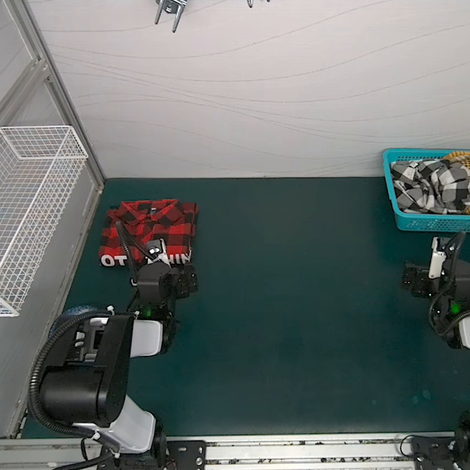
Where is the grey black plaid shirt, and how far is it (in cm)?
(441, 186), 109.1 cm
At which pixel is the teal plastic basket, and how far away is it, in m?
(462, 190), 1.044 m
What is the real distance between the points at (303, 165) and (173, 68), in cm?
48.7
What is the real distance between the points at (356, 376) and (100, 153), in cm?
95.0
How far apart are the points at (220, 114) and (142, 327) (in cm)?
65.7
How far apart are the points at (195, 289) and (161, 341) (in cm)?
21.6
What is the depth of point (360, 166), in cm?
127.2
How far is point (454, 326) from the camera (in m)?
0.707
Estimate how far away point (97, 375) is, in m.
0.464
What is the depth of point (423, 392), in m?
0.838
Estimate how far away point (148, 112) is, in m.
1.088
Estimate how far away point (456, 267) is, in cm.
76.6
